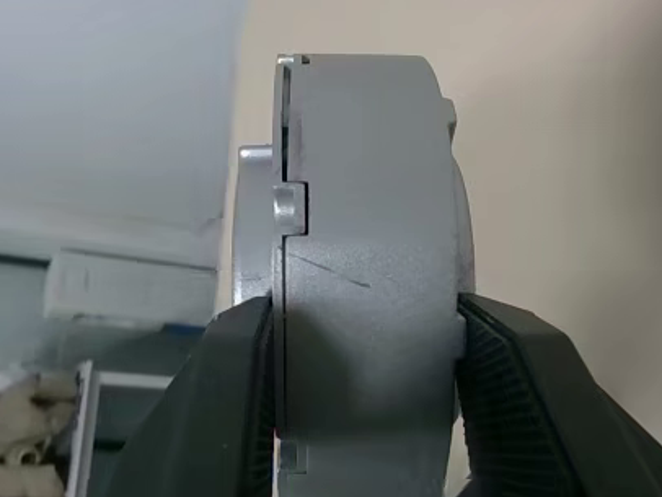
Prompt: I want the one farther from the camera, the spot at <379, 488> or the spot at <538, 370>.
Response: the spot at <379, 488>

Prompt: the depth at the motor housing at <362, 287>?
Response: 8.9 cm

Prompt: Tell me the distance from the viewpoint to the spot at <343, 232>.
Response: 9.0 cm

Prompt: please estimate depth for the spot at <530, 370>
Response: 7.3 cm

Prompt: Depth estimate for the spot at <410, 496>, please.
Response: 9.6 cm

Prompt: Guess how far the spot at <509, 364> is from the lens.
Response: 7.5 cm

